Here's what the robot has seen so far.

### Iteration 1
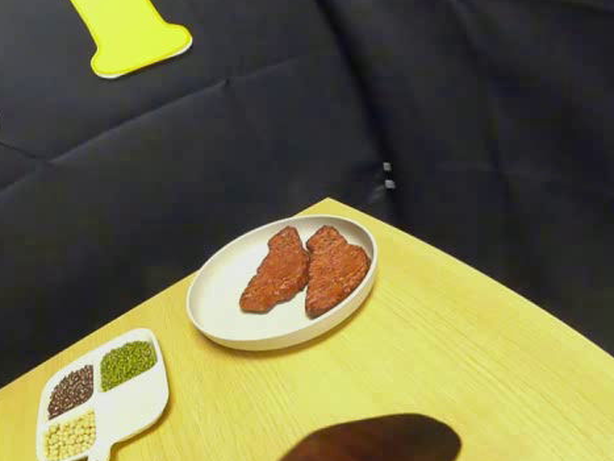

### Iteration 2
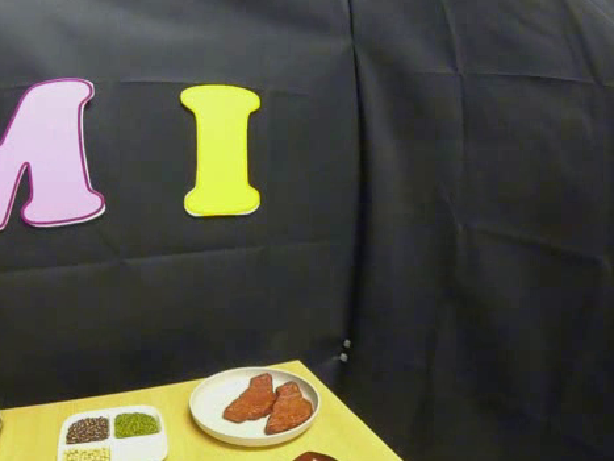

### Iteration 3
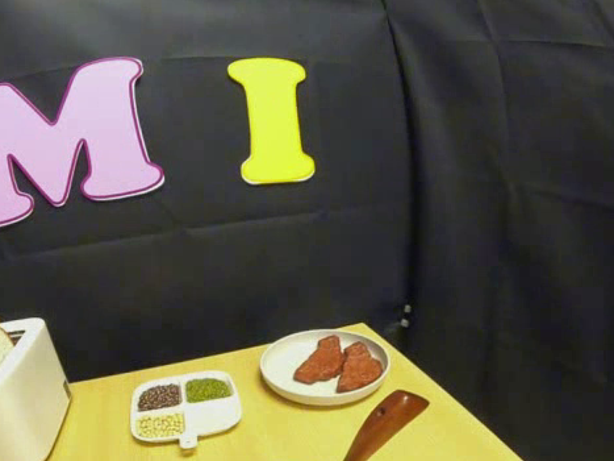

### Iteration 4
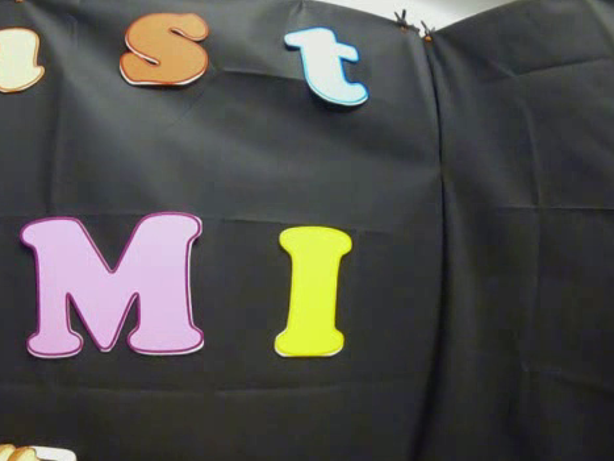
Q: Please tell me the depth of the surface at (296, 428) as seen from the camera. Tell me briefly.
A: It's roughly 84.0 cm from the lens.
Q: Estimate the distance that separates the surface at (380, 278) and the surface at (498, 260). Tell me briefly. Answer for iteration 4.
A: ~29.5 cm
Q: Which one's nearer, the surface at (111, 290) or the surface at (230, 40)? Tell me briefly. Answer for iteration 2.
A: The surface at (111, 290), it seems.
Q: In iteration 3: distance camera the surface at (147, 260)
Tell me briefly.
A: It's roughly 74.2 cm from the lens.
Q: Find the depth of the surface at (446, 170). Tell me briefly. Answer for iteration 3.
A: I'd say 94.3 cm.
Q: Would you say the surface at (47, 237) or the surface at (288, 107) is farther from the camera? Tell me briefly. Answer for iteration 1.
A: The surface at (288, 107), by depth.
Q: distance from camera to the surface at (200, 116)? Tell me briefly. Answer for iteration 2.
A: Close to 79.6 cm.
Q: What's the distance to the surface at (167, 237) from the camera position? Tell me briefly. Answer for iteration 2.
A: Depth: 77.2 cm.
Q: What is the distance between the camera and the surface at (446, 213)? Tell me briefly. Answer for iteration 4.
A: Roughly 108.3 cm.
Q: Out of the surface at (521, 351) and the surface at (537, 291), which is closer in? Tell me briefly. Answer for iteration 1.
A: The surface at (521, 351), it seems.
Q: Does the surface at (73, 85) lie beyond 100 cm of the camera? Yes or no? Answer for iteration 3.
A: no
